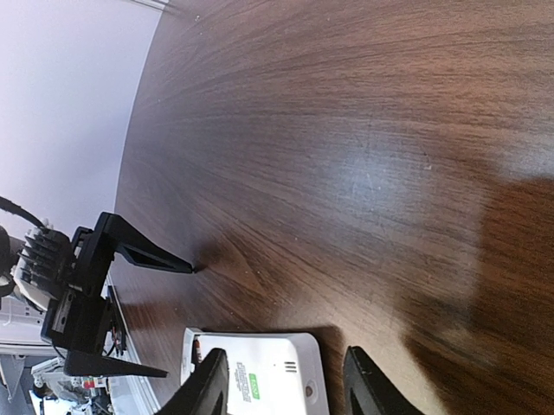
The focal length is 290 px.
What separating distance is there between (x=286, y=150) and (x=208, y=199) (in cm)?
9.5

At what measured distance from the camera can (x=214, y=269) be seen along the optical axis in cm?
21.3

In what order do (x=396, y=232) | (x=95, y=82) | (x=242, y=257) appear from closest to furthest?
(x=396, y=232), (x=242, y=257), (x=95, y=82)

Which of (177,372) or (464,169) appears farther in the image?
(177,372)

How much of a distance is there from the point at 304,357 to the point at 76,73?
0.769m

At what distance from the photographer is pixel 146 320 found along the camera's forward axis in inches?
13.95

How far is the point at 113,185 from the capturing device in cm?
66.1

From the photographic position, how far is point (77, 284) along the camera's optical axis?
7.08 inches

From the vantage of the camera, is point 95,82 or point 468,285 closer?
point 468,285

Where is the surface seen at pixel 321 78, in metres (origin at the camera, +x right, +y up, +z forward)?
(0.022, 0.068, 0.146)

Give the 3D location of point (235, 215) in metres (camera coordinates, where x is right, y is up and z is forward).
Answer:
(-0.031, -0.007, 0.197)

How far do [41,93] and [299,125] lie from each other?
0.713 m

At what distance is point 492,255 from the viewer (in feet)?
0.255

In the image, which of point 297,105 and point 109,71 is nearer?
point 297,105

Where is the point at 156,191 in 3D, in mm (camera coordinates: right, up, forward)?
(-159, 18, 350)

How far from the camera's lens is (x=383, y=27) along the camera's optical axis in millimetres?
117

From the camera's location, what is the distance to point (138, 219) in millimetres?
414

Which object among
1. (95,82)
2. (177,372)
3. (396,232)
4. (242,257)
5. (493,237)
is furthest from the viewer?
(95,82)

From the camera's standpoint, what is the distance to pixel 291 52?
16.8 cm

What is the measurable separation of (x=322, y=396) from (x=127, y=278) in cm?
45.4

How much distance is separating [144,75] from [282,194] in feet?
1.914

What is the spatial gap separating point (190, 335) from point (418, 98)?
0.709ft

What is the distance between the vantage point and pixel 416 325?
0.312 ft
